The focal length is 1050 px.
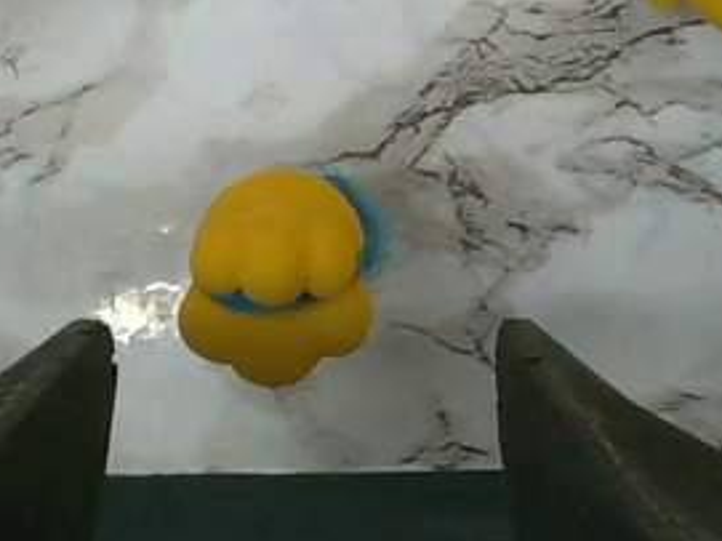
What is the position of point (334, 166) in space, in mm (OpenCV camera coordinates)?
(-5, -20, 195)

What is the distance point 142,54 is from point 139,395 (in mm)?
68

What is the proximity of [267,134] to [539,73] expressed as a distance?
0.168 ft

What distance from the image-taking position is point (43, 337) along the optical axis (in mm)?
214

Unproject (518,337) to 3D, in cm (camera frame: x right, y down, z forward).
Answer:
(2.1, 0.9, 13.9)

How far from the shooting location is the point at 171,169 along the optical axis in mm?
201

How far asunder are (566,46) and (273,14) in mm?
53

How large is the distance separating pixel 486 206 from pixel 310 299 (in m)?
0.051

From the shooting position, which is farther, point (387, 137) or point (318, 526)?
point (318, 526)

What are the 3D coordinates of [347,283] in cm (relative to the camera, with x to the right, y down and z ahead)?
(-0.2, 0.2, 15.4)

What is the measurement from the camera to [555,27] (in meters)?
0.183

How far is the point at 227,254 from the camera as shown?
0.150 meters

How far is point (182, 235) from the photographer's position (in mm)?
203

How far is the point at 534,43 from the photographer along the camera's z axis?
0.184 meters

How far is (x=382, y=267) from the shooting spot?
0.650 feet

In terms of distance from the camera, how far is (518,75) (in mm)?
185

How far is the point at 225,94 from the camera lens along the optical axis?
0.641 feet

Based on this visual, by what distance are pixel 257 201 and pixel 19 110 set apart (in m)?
0.075

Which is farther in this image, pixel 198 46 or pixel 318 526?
pixel 318 526

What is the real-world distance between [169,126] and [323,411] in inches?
2.48
